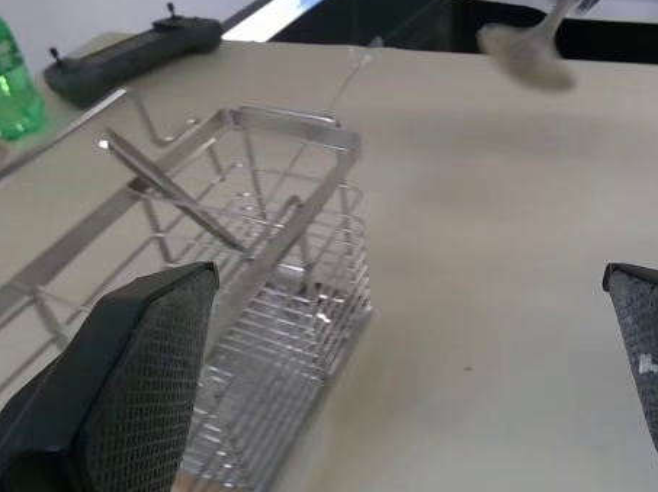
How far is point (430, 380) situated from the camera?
0.320 m

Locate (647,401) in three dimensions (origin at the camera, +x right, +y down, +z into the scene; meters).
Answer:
(0.051, 0.025, 0.089)

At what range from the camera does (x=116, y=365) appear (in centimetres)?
6.7

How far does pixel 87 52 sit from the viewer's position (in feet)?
2.497

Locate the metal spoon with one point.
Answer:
[529,54]

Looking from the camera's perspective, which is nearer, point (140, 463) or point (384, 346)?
point (140, 463)

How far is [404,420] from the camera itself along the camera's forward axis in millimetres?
304

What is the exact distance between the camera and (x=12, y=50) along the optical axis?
578 mm

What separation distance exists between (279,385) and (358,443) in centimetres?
5.4

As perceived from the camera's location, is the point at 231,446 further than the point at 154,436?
Yes

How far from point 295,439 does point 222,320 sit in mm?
128

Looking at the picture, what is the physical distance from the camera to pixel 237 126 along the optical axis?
302 millimetres

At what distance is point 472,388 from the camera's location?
12.37 inches

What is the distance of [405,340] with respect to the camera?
1.124 feet

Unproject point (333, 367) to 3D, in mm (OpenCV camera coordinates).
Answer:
(3, 70, 332)

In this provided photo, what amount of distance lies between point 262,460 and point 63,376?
0.246 m

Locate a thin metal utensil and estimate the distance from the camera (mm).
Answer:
(172, 186), 270 mm

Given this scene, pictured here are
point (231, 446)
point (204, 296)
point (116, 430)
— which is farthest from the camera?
point (231, 446)

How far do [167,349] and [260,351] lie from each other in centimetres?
25.2
